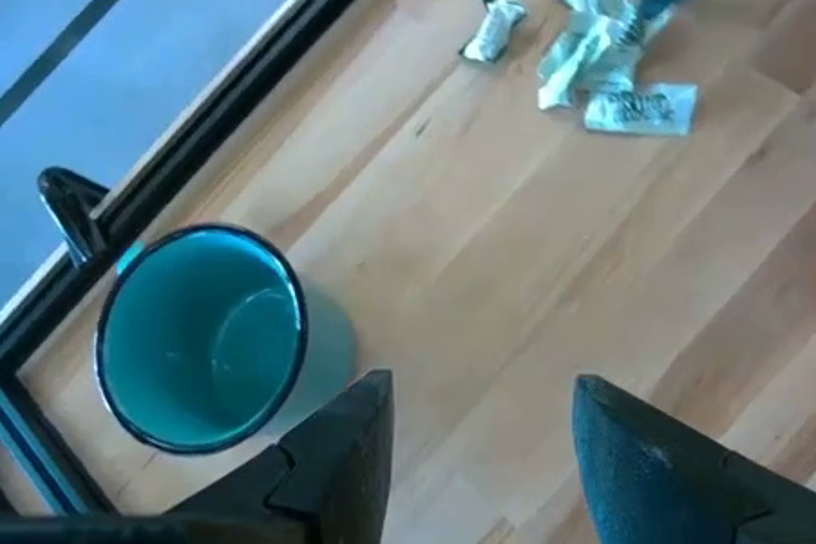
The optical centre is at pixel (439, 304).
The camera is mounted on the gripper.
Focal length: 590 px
Query: camera frame is x right, y forward, z up. where is the teal cup, in m?
Result: -0.134, 0.365, -0.020
